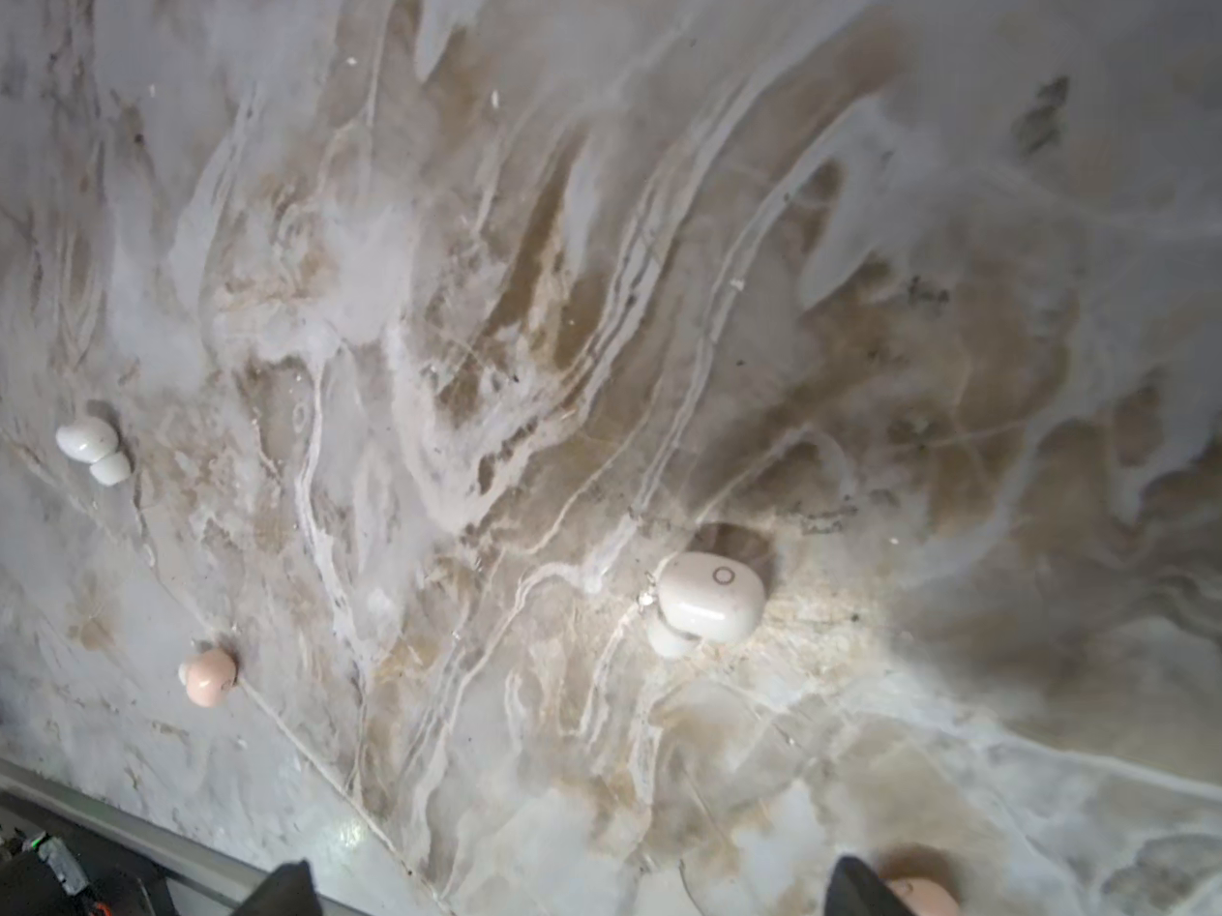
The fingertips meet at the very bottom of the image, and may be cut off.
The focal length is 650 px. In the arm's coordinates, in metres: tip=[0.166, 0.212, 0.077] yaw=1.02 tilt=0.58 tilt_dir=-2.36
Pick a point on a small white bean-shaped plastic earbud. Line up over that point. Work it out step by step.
Small white bean-shaped plastic earbud: at (711, 594)
Spot straight below the gripper: (715, 679)
Gap right in the picture ≈ 0.002 m
Gap up in the picture ≈ 0.026 m
Picture right, in the arm's axes = (cos(yaw), sin(yaw)) = (cos(1.02), sin(1.02)) = (0.523, 0.852)
Picture up, in the arm's axes = (-sin(yaw), cos(yaw)) = (-0.852, 0.523)
Move = gap right × picture right + gap up × picture up = 0.002 × (0.523, 0.852) + 0.026 × (-0.852, 0.523) = (-0.021, 0.015) m
Target = tip + move = (0.166, 0.212) + (-0.021, 0.015) = (0.145, 0.227) m
Length of the move = √((-0.021)² + 0.015²) = 0.026 m
Lined up to begin with (within 0.02 m)? 0.026 ≥ 0.02, so no
